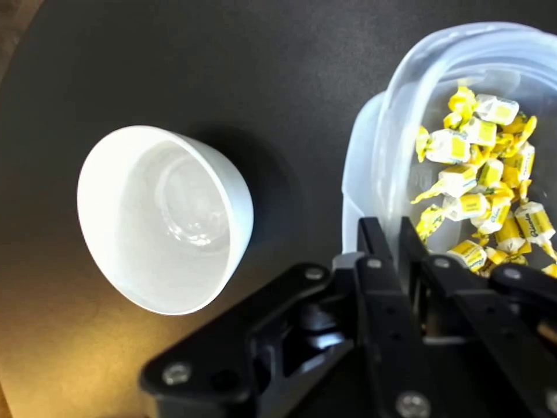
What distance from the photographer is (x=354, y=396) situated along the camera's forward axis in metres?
0.081

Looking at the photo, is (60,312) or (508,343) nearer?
(508,343)

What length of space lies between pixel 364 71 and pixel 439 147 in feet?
0.490

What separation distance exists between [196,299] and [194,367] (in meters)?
0.289

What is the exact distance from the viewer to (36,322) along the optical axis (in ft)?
1.973

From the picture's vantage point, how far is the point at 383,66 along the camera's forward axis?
12.48 inches

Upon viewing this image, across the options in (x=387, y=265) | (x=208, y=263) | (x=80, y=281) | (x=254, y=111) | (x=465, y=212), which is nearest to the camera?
(x=387, y=265)

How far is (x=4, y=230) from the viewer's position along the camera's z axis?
58.2cm

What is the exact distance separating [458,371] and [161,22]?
15.74 inches

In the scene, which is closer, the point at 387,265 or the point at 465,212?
the point at 387,265

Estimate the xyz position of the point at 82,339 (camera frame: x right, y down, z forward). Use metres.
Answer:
(-0.251, 0.168, 0.567)

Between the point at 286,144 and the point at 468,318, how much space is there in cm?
28.8

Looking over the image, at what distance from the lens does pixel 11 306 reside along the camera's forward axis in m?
0.619

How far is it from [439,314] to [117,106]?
40.9cm

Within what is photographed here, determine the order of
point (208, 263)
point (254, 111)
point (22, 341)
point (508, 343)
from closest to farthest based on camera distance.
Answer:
1. point (508, 343)
2. point (254, 111)
3. point (208, 263)
4. point (22, 341)

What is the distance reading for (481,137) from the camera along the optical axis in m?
0.199

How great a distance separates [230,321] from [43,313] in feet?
1.910

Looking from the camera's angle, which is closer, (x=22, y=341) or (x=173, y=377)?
(x=173, y=377)

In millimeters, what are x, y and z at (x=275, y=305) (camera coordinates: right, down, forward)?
(-1, 25, 109)

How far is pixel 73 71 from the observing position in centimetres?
46.1

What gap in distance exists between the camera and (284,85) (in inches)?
14.06

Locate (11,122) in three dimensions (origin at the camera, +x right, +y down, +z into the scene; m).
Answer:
(-0.312, -0.102, 0.525)

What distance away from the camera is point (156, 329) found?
1.638 feet
